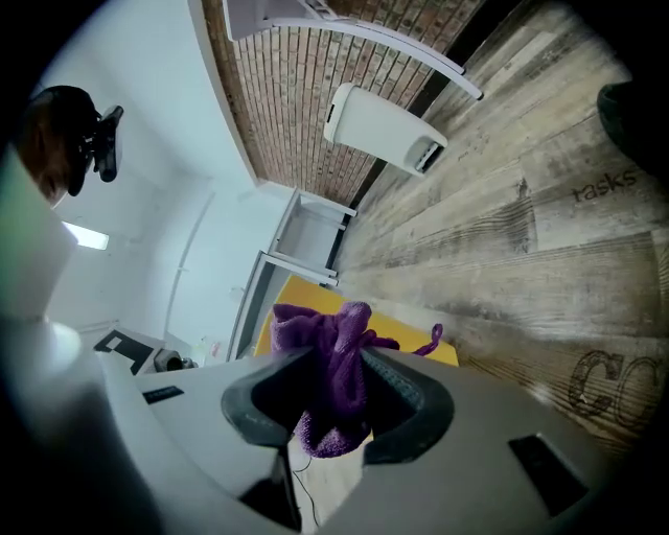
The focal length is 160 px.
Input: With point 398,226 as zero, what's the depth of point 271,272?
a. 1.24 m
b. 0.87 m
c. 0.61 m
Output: a
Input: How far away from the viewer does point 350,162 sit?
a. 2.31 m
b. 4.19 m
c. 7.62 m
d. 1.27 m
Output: d
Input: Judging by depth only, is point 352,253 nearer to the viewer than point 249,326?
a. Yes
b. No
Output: a
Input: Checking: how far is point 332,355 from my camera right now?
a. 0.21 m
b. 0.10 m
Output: b
